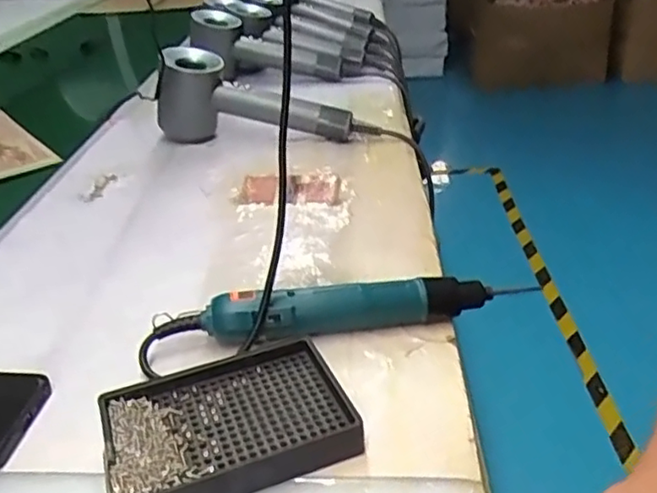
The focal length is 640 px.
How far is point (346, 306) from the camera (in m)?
0.451
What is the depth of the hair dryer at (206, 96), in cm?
78.7
